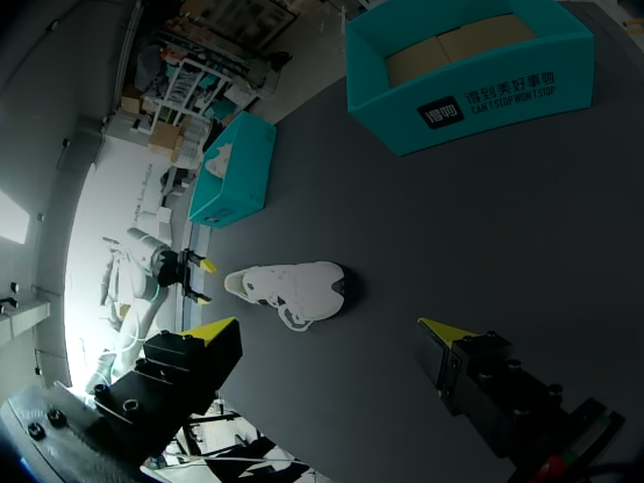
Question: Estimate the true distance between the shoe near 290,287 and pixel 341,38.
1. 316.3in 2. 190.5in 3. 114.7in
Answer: 3

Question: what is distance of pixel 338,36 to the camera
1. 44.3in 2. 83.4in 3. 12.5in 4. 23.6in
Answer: 2

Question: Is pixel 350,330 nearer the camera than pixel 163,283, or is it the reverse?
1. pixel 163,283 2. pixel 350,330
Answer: 2

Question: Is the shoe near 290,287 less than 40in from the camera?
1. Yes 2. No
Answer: 1

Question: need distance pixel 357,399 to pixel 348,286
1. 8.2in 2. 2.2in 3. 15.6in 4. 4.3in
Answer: 1

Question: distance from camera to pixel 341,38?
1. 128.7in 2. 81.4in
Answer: 2

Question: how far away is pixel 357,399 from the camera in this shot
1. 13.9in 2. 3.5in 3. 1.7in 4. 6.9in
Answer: 1

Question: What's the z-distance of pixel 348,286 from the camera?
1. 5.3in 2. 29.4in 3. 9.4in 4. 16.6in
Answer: 4

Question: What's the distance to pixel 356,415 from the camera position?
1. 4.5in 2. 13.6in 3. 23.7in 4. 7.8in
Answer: 2

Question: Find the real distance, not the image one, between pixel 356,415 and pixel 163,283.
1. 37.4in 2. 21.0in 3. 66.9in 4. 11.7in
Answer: 2

